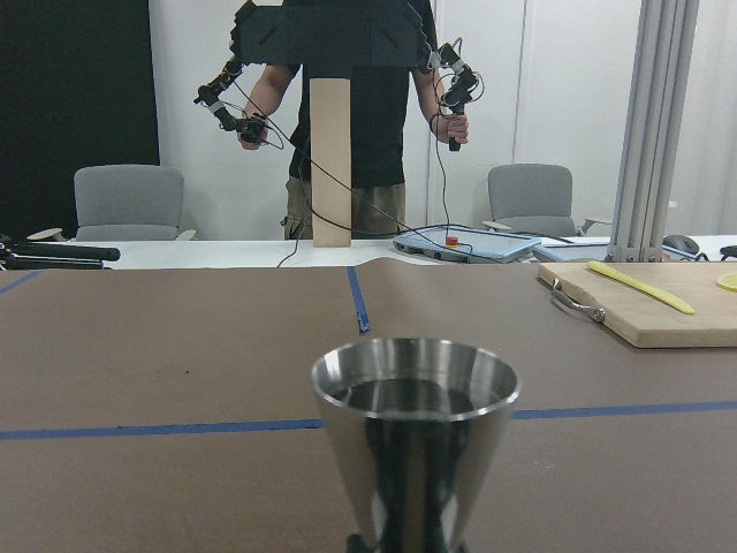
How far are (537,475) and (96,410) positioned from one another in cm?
28.1

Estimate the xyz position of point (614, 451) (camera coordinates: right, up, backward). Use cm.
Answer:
(14.5, -10.1, -31.6)

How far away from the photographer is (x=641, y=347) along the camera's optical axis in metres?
0.460

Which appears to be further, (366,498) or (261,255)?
(261,255)

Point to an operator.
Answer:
(356, 114)

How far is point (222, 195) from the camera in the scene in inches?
99.45

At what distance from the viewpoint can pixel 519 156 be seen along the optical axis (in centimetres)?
265.4

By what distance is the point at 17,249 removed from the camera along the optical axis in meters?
0.889

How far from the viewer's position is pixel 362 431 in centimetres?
17.7

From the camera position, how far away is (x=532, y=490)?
282 millimetres

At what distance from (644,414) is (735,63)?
2.636 meters

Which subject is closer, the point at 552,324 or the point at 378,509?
the point at 378,509

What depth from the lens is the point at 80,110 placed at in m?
2.235

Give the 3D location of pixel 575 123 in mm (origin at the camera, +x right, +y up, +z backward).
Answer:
(1019, 770, -2648)

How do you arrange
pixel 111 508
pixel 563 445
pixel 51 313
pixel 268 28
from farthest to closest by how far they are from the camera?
pixel 268 28 → pixel 51 313 → pixel 563 445 → pixel 111 508

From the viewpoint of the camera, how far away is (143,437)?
32.6 centimetres

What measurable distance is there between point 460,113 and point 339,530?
4.326ft

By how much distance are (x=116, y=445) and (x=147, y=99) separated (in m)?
2.277
